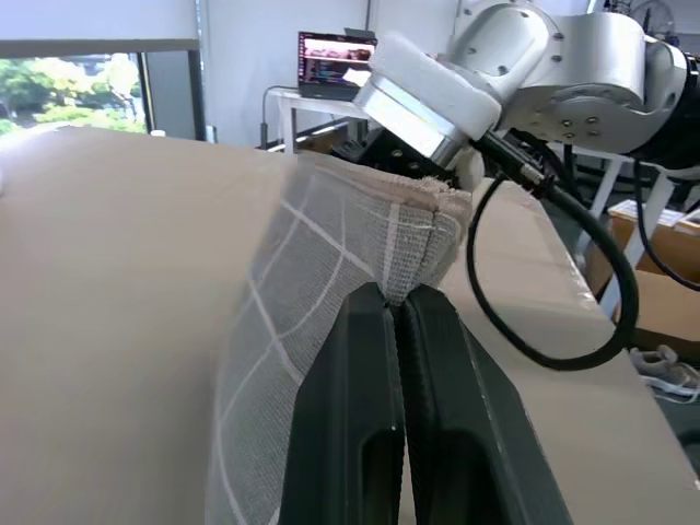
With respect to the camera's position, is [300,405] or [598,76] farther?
[598,76]

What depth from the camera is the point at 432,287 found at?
3.99 inches

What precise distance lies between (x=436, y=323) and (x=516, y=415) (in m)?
0.02

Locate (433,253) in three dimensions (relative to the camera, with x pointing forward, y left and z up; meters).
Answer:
(0.096, -0.019, 0.003)

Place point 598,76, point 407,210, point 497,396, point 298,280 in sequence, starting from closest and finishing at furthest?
point 497,396
point 407,210
point 298,280
point 598,76

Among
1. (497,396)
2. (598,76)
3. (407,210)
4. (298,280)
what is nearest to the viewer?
(497,396)

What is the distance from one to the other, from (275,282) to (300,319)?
36 millimetres

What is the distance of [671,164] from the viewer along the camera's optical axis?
9.57 inches

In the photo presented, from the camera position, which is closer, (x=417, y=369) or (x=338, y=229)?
(x=417, y=369)

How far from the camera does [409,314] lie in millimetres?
82

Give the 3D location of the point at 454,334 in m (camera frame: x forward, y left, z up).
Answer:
(0.074, -0.018, -0.012)

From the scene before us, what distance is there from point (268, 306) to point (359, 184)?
6.4 cm

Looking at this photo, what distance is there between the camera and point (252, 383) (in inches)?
5.53

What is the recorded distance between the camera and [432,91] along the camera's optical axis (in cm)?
14.6

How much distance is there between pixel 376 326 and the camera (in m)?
0.08

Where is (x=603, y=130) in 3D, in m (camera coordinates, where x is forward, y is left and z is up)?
(0.226, -0.135, 0.072)

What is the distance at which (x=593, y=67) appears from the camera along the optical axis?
0.21 metres

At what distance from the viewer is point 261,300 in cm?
17.0

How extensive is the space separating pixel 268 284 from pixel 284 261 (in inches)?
0.54

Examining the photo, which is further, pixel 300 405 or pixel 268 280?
pixel 268 280

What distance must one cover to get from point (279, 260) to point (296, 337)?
47 millimetres

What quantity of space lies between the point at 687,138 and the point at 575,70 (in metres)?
0.08

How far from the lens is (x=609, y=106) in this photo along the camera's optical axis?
0.703ft
